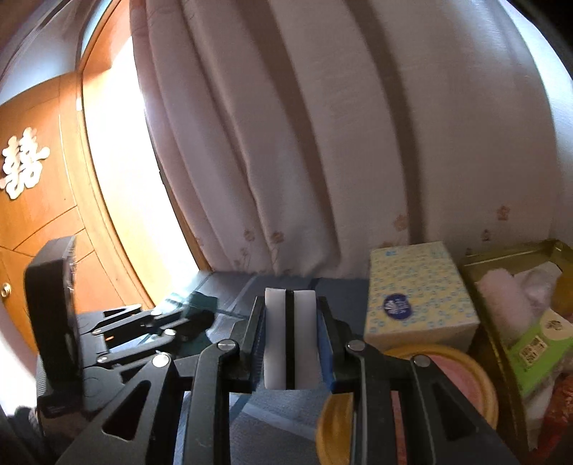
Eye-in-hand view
> Does the camera see point x=383, y=131 from a shorter distance than point x=235, y=340?
no
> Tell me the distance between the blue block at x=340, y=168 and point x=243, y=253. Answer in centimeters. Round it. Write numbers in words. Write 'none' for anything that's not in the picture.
none
> Estimate depth: point x=292, y=93. Answer in centimeters. Round it. Write numbers in words.
nineteen centimetres
> Point to the curtain. Write 'none' for anything that's not in the picture.
x=322, y=142
